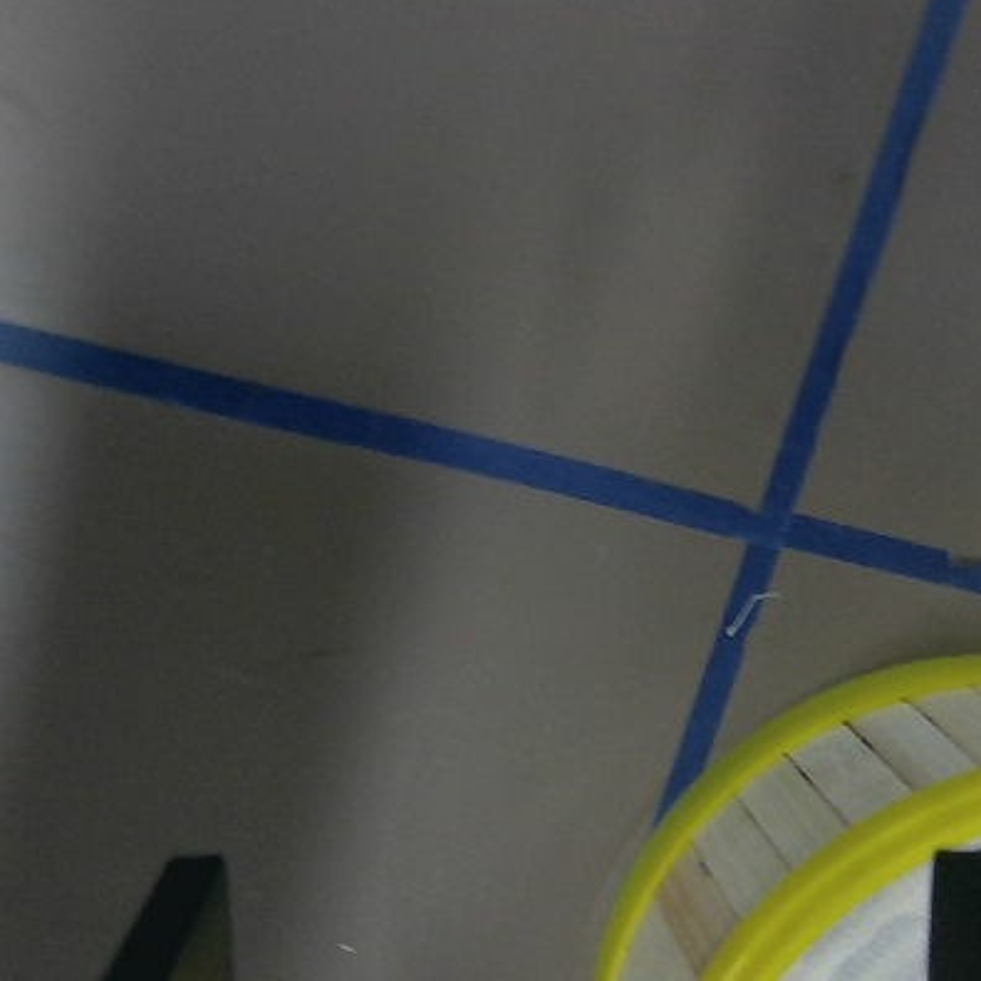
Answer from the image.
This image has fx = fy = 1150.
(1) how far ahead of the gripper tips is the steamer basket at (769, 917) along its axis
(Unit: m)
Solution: About 0.105 m
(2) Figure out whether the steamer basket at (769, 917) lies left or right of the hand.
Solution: Right
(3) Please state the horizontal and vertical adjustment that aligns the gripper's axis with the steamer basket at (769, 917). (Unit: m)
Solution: Right: 0.055 m, down: 0.060 m
